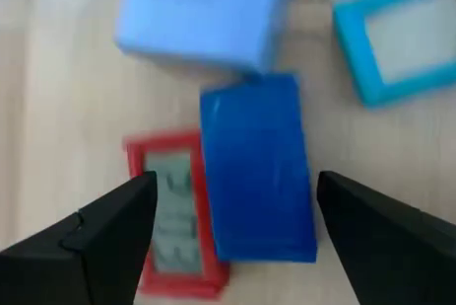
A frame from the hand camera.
the small grey display at (175, 247) horizontal side vs hand:
Left.
